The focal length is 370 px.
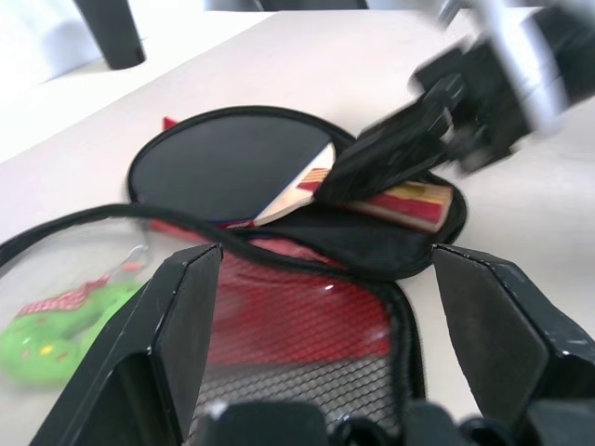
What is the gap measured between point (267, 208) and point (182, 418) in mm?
186

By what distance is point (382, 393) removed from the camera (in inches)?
6.00

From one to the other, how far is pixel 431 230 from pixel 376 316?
68 mm

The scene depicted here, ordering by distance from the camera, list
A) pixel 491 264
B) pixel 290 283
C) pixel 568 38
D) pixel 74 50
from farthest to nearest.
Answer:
pixel 74 50 > pixel 290 283 > pixel 568 38 > pixel 491 264

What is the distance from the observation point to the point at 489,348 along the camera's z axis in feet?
0.243

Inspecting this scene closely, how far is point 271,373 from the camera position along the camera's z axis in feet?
0.540

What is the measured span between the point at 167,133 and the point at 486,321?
13.75 inches

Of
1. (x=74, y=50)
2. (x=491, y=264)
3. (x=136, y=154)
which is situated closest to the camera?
(x=491, y=264)

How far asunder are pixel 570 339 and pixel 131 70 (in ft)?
2.136

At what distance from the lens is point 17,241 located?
249 mm

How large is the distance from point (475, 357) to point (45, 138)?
0.479 metres

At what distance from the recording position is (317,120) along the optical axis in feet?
1.151

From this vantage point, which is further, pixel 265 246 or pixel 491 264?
pixel 265 246

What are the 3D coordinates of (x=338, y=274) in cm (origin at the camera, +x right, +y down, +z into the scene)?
(2.3, 2.8, 20.6)

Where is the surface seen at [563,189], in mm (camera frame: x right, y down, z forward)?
(188, -24, 258)

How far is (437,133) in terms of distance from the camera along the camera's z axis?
7.19 inches

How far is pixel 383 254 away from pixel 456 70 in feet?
0.337

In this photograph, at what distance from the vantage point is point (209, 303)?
0.090 m

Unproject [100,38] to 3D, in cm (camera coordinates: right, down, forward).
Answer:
(-30.1, -28.4, 55.9)

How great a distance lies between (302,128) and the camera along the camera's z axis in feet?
1.124

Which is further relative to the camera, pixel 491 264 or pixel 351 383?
pixel 351 383

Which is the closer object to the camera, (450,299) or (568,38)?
(450,299)

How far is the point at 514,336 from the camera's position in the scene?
0.219 feet
